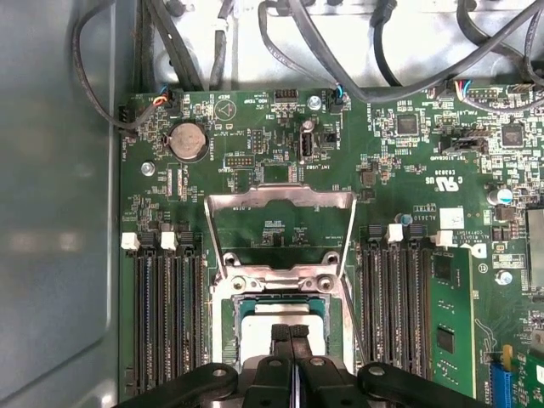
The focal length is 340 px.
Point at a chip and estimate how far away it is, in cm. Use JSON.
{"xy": [512, 132], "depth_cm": 18.5}
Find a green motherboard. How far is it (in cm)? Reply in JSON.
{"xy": [440, 174], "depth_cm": 18.6}
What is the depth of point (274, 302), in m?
0.18
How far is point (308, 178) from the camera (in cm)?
18.8
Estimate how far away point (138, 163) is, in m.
0.19
